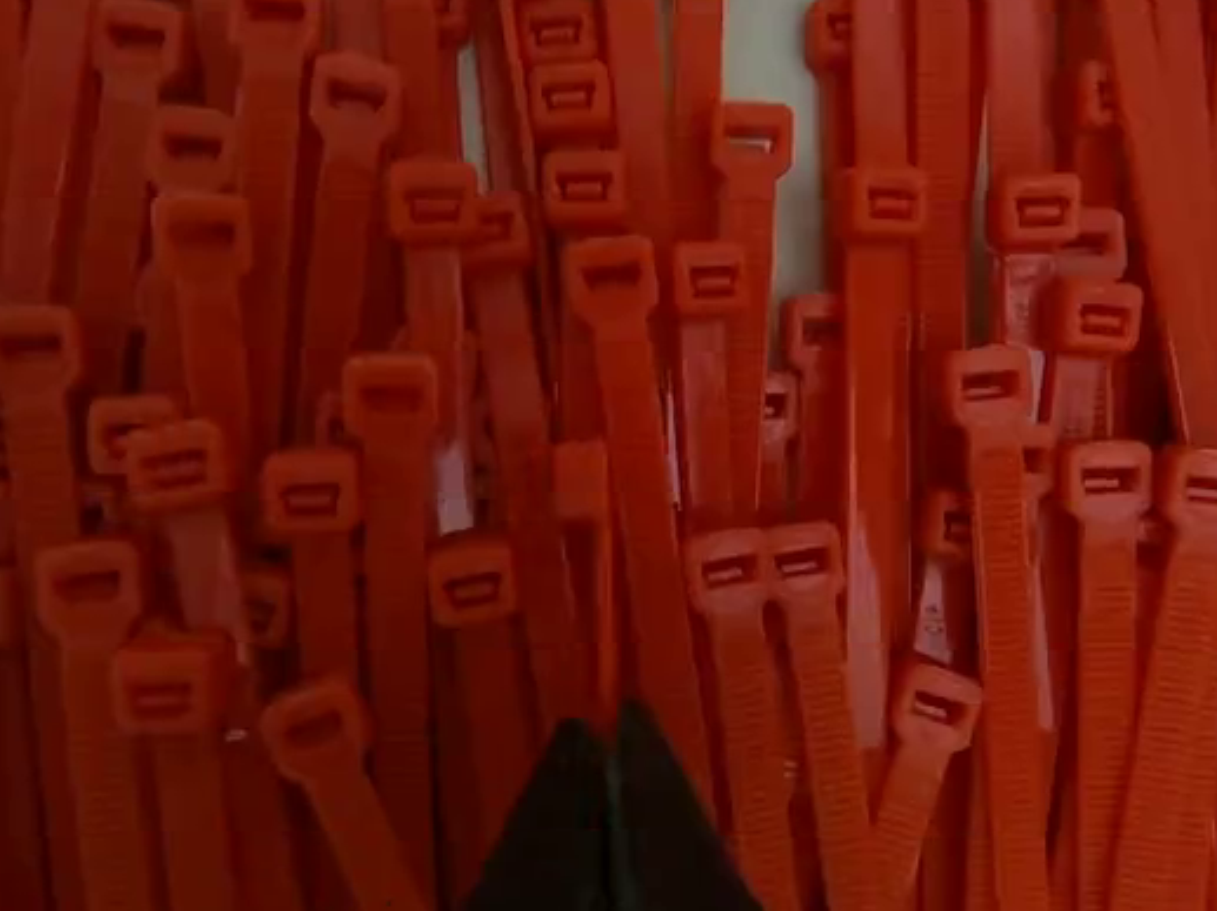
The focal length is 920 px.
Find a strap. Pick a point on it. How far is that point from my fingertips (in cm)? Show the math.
Where the fingertips would meet: at (603, 759), depth ≈ 9.5 cm
Strap: at (387, 387), depth ≈ 9.2 cm
Forward = object depth - fingertip depth = 9.2 - 9.5 = -0.3 cm
Right of the fingertips ≈ -2.2 cm
Down from the fingertips ≈ -3.8 cm
Straight-line distance = √(forward² + right² + down²) = √((-0.3)² + (-2.2)² + (-3.8)²) = 4.4 cm
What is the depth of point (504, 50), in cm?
10.4
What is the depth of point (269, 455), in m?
0.094
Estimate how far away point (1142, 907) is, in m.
0.104
